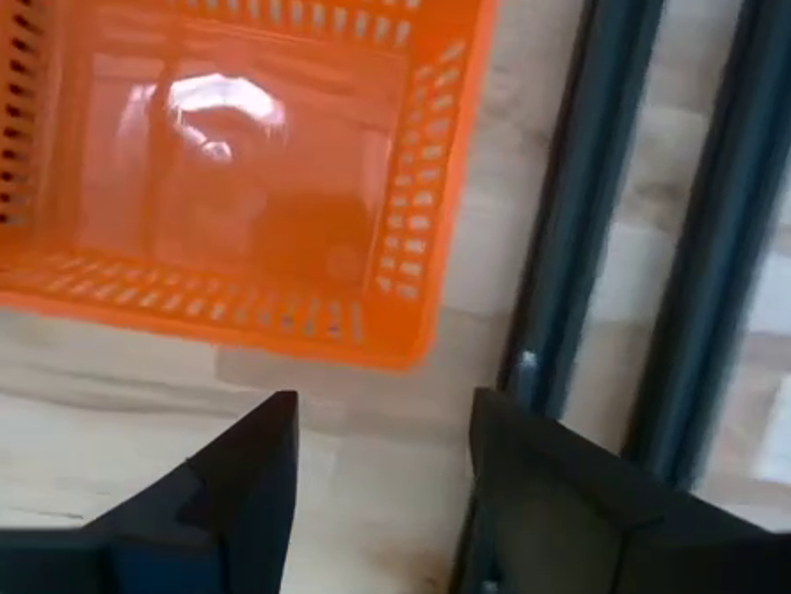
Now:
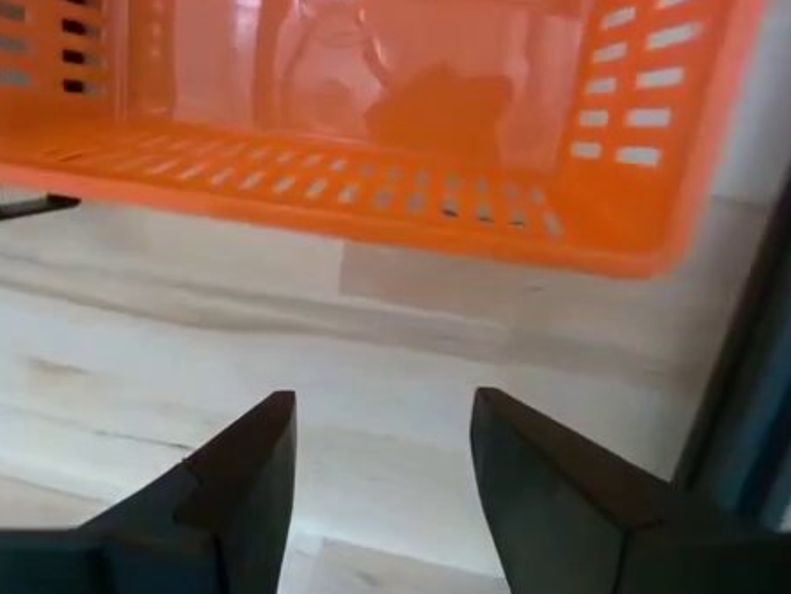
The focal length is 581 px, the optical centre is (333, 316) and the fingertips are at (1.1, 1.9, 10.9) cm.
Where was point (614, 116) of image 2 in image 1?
[400, 242]
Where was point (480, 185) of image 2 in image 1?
[313, 302]
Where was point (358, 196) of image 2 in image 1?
[225, 311]
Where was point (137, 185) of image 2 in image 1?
[57, 301]
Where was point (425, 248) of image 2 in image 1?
[269, 349]
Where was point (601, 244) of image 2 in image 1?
[384, 345]
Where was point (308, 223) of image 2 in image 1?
[187, 331]
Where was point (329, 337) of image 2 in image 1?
[210, 416]
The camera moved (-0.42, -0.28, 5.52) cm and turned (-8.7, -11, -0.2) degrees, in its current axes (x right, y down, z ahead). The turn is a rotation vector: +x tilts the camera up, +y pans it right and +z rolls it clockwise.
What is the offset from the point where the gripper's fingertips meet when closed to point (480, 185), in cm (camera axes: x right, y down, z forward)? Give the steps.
Match in image 1: (313, 302)
Lens distortion: small
With the camera's turn undone = (313, 302) rotated by (8.7, 11, 0.2) degrees = (426, 212)
Parallax in x = 426 - 480 = -54 px
Pixels from centre = 426 - 333 = 93 px
Depth = (focal length * move right - pixels from centre * move ahead) / parallax = (581 * (-0.42) - 93 * 5.52) / (-54) = (-244.02 - 513.36) / (-54) = -757.38 / (-54) = 14.0 cm
Right of the camera = (x - centre x) * depth / focal length = (480 - 333) * 14.0 / 581 = 3.5 cm
Down from the camera = (y - centre y) * depth / focal length = (185 - 316) * 14.0 / 581 = -3.2 cm
Offset = (right, down, depth) - fingertips = (3.5, -3.2, 14.0) - (1.1, 1.9, 10.9) = (2.4, -5.1, 3.1) cm
Between the fingers? no
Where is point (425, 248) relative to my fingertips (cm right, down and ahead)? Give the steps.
Match in image 1: (269, 349)
Lens distortion: small
With the camera's turn undone = (269, 349) rotated by (8.7, 11, 0.2) degrees = (381, 260)
Parallax in x = 381 - 425 = -44 px
Pixels from centre = 381 - 333 = 48 px
Depth = (focal length * move right - pixels from centre * move ahead) / parallax = (581 * (-0.42) - 48 * 5.52) / (-44) = (-244.02 - 264.96) / (-44) = -508.98 / (-44) = 11.6 cm
Right of the camera = (x - centre x) * depth / focal length = (425 - 333) * 11.6 / 581 = 1.8 cm
Down from the camera = (y - centre y) * depth / focal length = (248 - 316) * 11.6 / 581 = -1.4 cm
Offset = (right, down, depth) - fingertips = (1.8, -1.4, 11.6) - (1.1, 1.9, 10.9) = (0.7, -3.3, 0.7) cm
Between the fingers? no
